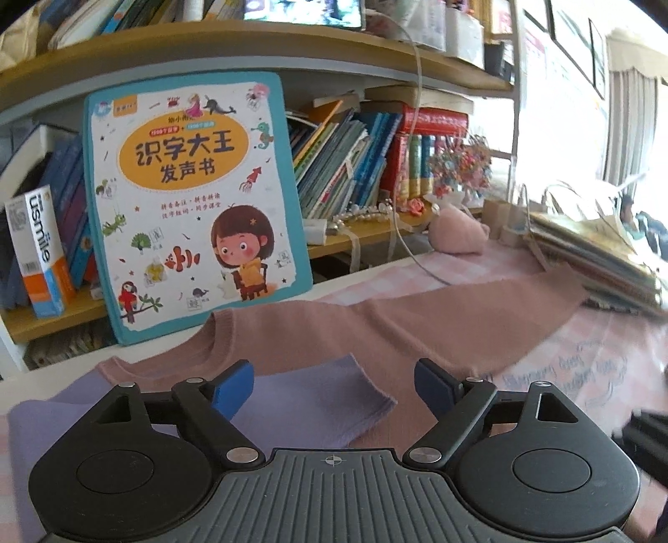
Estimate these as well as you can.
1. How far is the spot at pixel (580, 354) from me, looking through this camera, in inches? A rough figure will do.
Around 10 in
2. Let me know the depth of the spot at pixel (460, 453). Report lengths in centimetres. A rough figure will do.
Around 6 cm
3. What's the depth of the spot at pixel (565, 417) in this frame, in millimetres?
Around 66 mm
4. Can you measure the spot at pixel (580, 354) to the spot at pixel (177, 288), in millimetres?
Around 445 mm
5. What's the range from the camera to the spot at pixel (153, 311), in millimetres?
Around 292 mm
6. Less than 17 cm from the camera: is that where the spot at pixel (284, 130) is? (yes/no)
No
